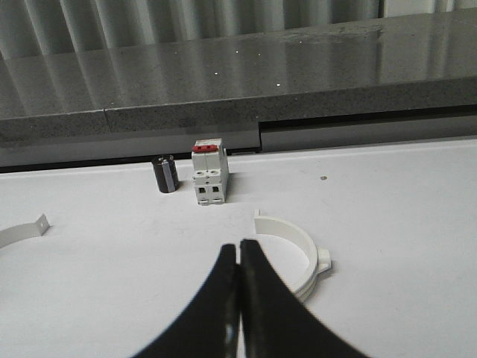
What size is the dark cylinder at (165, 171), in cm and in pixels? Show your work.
True span ≈ 5.1 cm
Opposite edges: (161, 156), (171, 192)
Span in the image = sqrt((171 - 161)^2 + (192 - 156)^2) = 37 px
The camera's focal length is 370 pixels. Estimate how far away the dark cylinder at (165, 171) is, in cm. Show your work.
Distance = focal length * true span / span in the image = 370 * 5.1 / 37 = 51.0 cm
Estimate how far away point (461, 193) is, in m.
0.428
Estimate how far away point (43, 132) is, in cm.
58.1
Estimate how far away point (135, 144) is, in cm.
59.7
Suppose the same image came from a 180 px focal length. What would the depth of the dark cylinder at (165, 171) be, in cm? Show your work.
Distance = focal length * true span / span in the image = 180 * 5.1 / 37 = 24.8 cm
